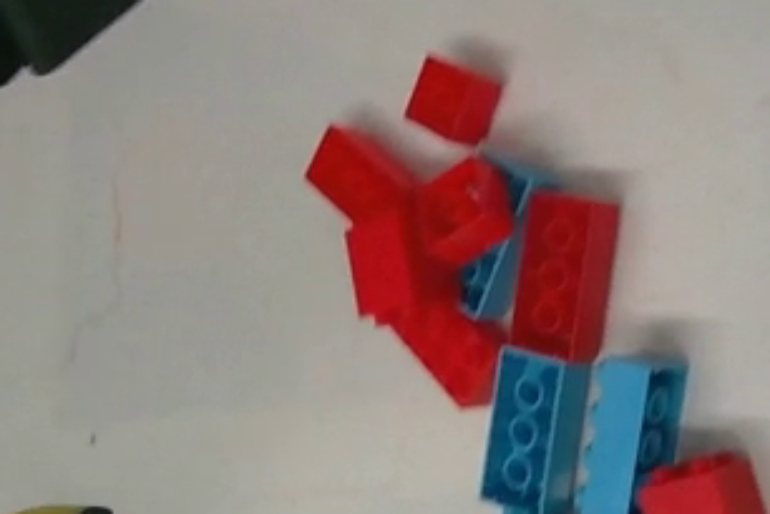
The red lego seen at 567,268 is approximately 4 centimetres in width.
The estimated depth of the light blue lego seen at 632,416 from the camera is 36 centimetres.
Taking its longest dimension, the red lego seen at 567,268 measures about 6 centimetres.
